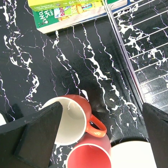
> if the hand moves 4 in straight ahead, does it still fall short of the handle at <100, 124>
no
